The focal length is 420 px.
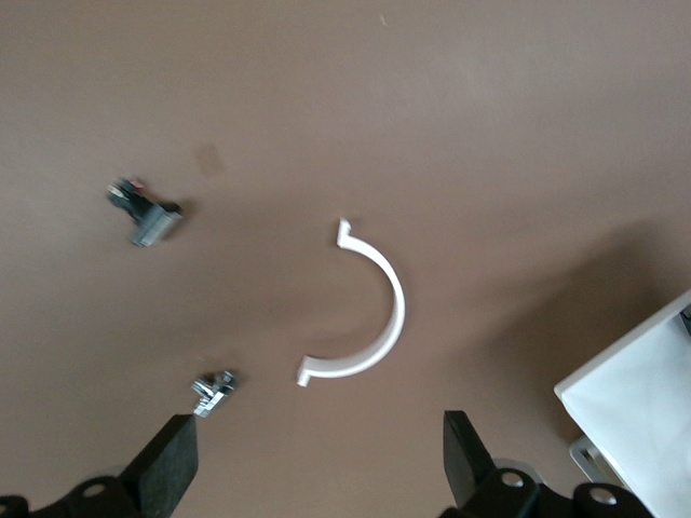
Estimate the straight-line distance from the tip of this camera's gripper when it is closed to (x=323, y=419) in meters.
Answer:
0.37

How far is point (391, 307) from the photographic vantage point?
473mm

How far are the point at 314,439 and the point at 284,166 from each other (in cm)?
33.0

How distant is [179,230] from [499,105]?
352 mm

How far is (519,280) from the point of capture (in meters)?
0.47

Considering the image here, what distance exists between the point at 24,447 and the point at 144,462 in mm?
528

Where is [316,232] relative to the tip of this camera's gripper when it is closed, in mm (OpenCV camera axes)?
(-24, -95, 281)

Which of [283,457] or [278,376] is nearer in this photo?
[278,376]

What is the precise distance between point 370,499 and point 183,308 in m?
0.35

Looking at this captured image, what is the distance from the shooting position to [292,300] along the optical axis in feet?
1.52

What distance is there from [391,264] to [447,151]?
0.13 metres

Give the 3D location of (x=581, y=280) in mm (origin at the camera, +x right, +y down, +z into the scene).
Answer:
(267, 19, 478)

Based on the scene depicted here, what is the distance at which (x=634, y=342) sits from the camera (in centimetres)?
37.6

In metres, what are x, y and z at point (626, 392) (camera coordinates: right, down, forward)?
(0.255, 0.118, 0.380)

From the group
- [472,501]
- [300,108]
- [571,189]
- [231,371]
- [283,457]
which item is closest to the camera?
[472,501]

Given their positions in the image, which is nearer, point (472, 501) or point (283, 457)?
point (472, 501)

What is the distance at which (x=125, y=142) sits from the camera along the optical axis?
0.41 meters

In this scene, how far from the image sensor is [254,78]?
40.0 cm

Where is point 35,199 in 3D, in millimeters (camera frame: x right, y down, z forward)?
(-317, -65, 418)

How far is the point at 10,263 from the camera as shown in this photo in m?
0.43

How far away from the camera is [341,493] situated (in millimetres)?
541

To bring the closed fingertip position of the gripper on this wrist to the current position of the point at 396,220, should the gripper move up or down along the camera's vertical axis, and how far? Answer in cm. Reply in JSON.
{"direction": "up", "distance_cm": 10.8}

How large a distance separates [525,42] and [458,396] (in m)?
0.40

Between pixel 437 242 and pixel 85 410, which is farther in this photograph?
pixel 85 410

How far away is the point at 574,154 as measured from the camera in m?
0.44

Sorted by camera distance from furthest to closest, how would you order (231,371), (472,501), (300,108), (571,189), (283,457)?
(283,457) → (231,371) → (571,189) → (300,108) → (472,501)

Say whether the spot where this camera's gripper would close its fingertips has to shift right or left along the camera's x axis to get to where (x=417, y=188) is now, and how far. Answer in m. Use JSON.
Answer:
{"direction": "right", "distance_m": 0.082}
